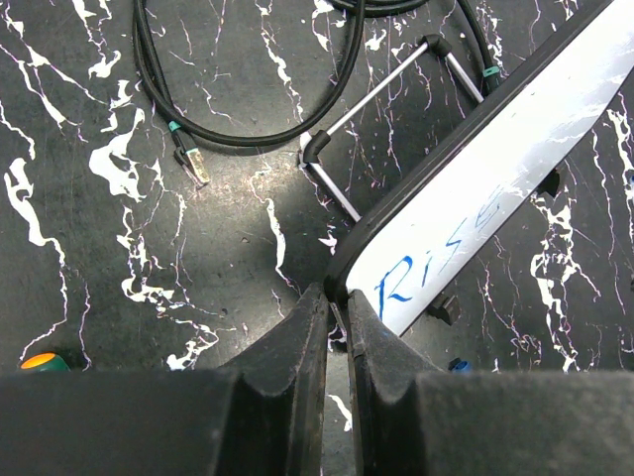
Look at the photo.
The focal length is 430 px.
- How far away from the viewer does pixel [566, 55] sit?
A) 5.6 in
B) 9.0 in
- A
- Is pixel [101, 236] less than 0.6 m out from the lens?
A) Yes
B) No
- A
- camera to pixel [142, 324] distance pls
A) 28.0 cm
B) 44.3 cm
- A
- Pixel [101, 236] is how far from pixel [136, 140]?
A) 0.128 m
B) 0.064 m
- B
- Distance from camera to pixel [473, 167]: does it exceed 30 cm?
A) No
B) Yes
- A
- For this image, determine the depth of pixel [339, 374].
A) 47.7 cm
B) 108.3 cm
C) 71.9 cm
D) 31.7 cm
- D
